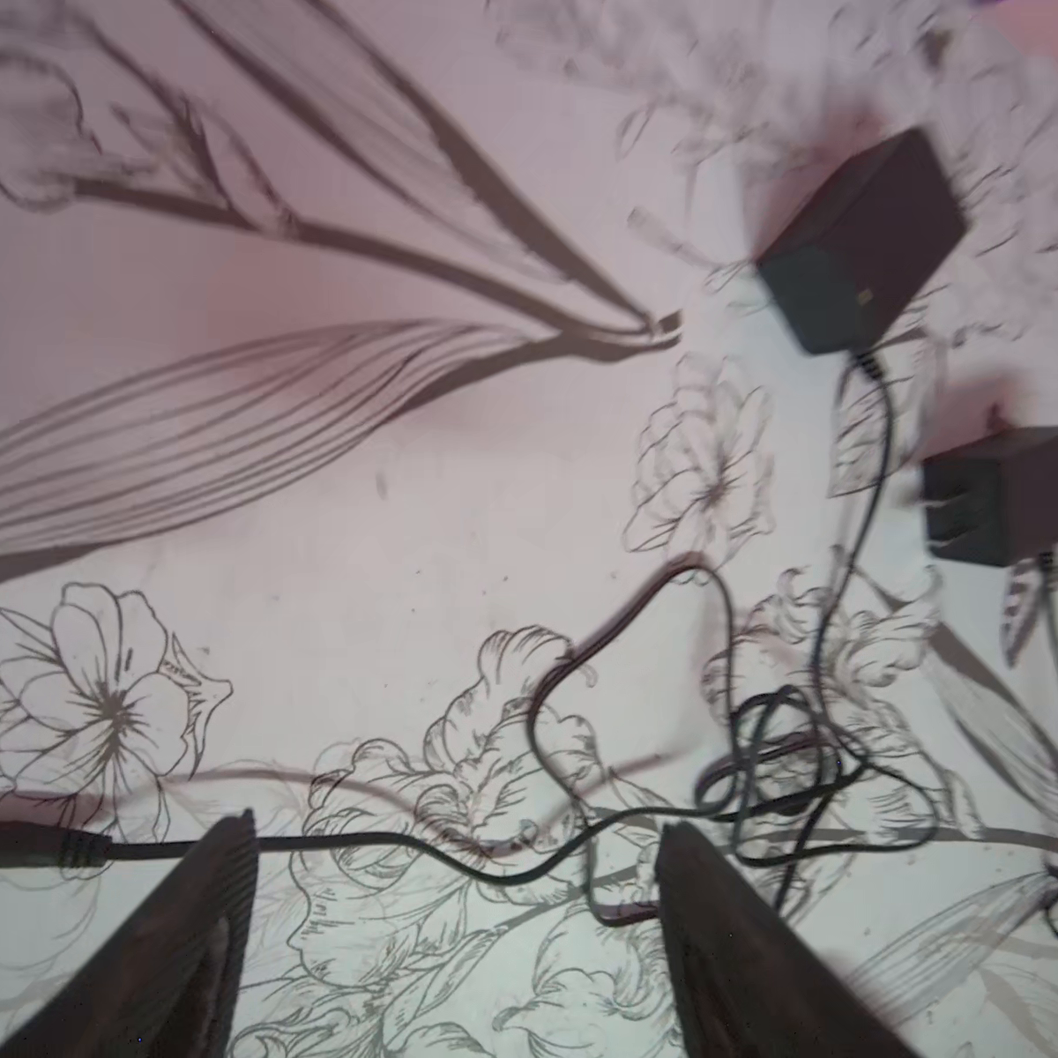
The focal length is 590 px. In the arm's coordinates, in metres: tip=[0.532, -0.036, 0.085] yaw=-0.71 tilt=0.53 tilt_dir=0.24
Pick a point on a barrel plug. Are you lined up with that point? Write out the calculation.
Barrel plug: pixel (9, 843)
Where the gripper would land: (369, 717)
Gap right in the picture: about -0.079 m
Gap up in the picture: about -0.016 m
Picture right, in the arm's axes = (cos(yaw), sin(yaw)) = (cos(-0.71), sin(-0.71)) = (0.758, -0.652)
Picture up, in the arm's axes = (-sin(yaw), cos(yaw)) = (0.652, 0.758)
Move = gap right * picture right + gap up * picture up = -0.079 * (0.758, -0.652) + (-0.016) * (0.652, 0.758) = (-0.070, 0.039) m
New position = tip + move = (0.532, -0.036) + (-0.070, 0.039) = (0.462, 0.003) m
Distance to move = sqrt((-0.070)^2 + 0.039^2) = 0.080 m
Lined up (within 0.02 m)? 0.080 >= 0.02, so no
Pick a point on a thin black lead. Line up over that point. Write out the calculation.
Thin black lead: pixel (375, 838)
Where the gripper would land: (369, 717)
Gap right in the picture: about 0.002 m
Gap up in the picture: about -0.031 m
Picture right, in the arm's axes = (cos(yaw), sin(yaw)) = (cos(-0.71), sin(-0.71)) = (0.758, -0.652)
Picture up, in the arm's axes = (-sin(yaw), cos(yaw)) = (0.652, 0.758)
Move = gap right * picture right + gap up * picture up = 0.002 * (0.758, -0.652) + (-0.031) * (0.652, 0.758) = (-0.019, -0.025) m
New position = tip + move = (0.532, -0.036) + (-0.019, -0.025) = (0.513, -0.061) m
Distance to move = sqrt((-0.019)^2 + (-0.025)^2) = 0.031 m
Lined up before the move (within 0.02 m)? 0.031 >= 0.02, so no
